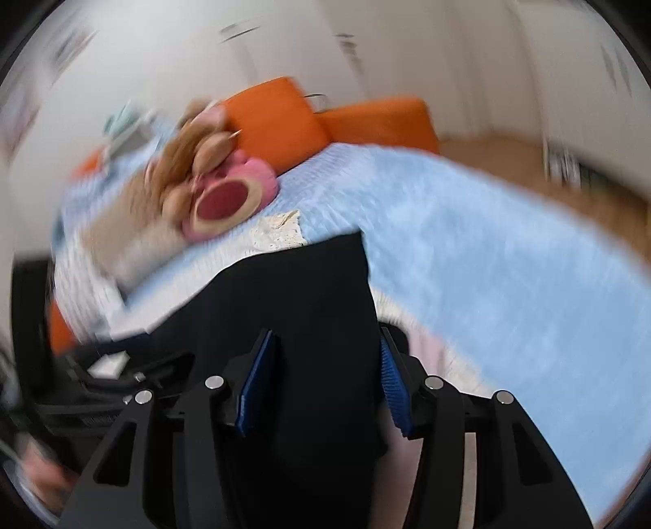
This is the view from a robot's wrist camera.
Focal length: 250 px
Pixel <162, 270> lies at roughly 752 mm from the camera.
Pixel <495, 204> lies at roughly 266 mm from the camera.
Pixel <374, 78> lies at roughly 1154 mm from the camera.
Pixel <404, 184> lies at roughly 388 mm from the camera.
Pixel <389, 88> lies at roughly 1215 mm from the camera.
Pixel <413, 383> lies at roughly 77 mm from the camera.
